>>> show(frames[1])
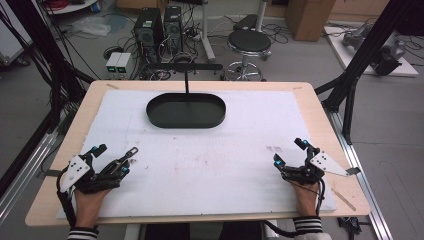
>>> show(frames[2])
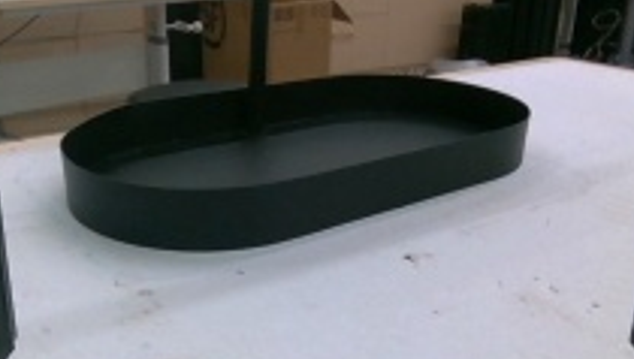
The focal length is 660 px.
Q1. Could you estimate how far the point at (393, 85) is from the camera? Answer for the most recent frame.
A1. 0.501 meters

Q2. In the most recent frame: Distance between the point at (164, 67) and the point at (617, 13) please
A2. 2.679 meters

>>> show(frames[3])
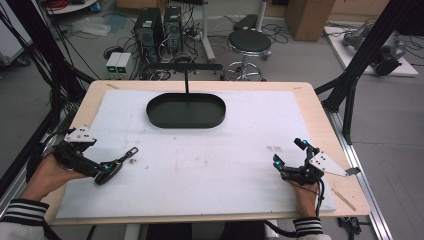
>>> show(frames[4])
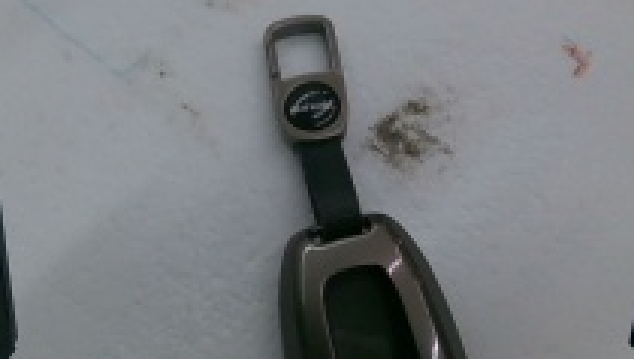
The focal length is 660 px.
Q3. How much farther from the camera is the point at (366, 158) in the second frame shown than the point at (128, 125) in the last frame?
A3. 0.222 meters

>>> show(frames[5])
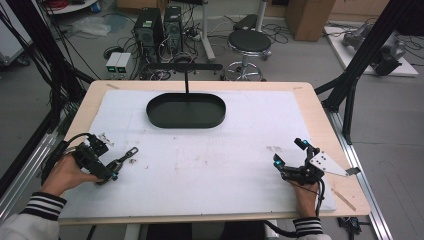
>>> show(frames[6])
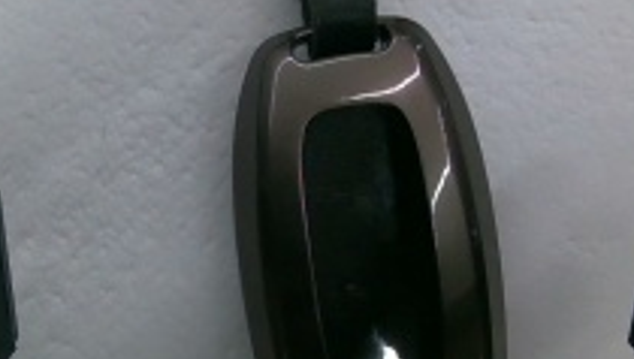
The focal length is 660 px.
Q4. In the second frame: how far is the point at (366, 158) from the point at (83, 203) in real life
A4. 0.184 meters

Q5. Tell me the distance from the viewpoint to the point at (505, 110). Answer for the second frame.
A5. 0.451 meters

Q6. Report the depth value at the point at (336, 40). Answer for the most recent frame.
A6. 0.107 meters

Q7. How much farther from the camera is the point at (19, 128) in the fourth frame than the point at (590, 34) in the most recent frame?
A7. 0.071 meters

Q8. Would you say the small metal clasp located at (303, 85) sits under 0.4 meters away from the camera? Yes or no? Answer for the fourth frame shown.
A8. yes

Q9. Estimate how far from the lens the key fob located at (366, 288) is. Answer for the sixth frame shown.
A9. 0.107 meters

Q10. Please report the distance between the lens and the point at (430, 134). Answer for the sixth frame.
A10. 0.104 meters

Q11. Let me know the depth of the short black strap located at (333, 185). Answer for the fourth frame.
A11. 0.176 meters

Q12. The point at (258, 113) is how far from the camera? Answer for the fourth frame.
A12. 0.194 meters

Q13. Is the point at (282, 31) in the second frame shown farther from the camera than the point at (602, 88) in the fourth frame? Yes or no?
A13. yes

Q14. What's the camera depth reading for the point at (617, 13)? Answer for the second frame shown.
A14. 3.624 meters

